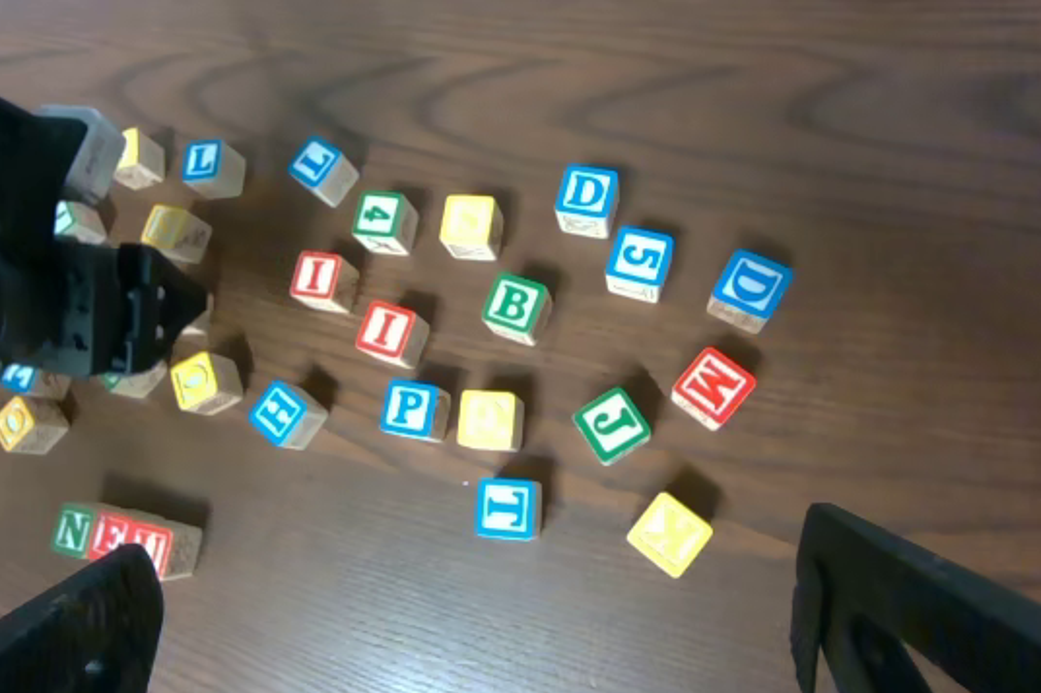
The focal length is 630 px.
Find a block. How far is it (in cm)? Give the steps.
Location: (754, 282)
Edges: (720, 276), (777, 305)
Size in pixels = √((777 − 720)² + (305 − 276)²) = 64 px
Physical size ≈ 3.1 cm
Distance from the camera = focal length × physical size / size in pixels = 630 × 3.1 / 64 = 30.5 cm
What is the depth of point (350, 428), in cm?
39.9
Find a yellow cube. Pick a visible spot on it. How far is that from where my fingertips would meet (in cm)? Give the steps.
Where the fingertips would meet: pixel (455, 578), depth ≈ 9.5 cm
Yellow cube: pixel (671, 534), depth ≈ 30.6 cm
Forward = object depth − fingertip depth = 30.6 − 9.5 = 21.1 cm
Right of the fingertips ≈ 10.5 cm
Down from the fingertips ≈ 5.7 cm
Total distance = √(forward² + right² + down²) = √(21.1² + 10.5² + 5.7²) = 24.2 cm
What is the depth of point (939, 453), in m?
0.308
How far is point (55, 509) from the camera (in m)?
0.449
